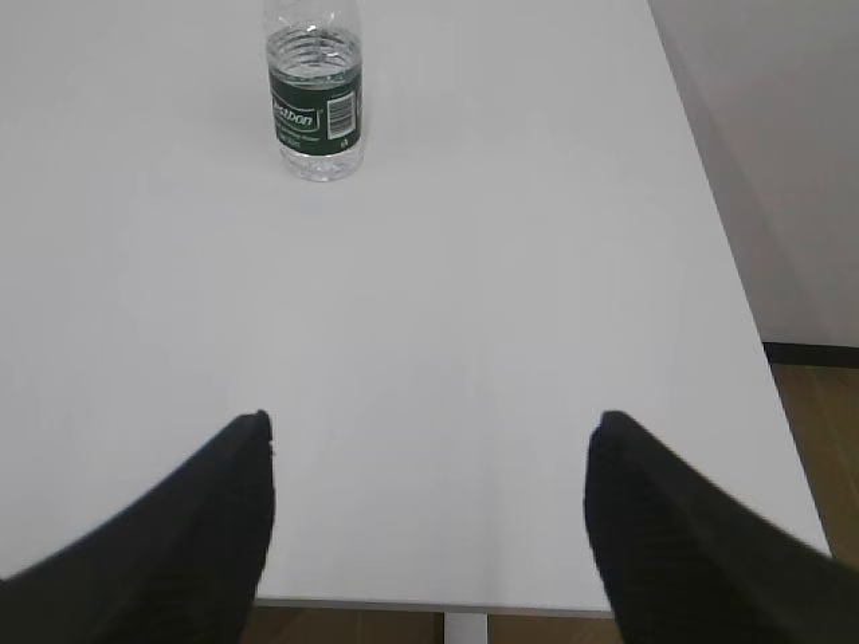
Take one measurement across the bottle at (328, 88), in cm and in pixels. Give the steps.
Actual size: about 5.5 cm
Edges: (271, 92), (360, 86)
Apparent size = sqrt((360 - 271)^2 + (92 - 86)^2) = 89 px
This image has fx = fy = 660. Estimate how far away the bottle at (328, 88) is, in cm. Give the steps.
Depth = focal length * actual size / apparent size = 660 * 5.5 / 89 = 40.8 cm
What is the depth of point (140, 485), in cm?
33.0
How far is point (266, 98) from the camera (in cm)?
51.9
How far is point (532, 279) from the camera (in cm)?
42.7
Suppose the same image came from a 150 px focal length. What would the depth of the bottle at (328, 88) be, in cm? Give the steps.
Depth = focal length * actual size / apparent size = 150 * 5.5 / 89 = 9.3 cm
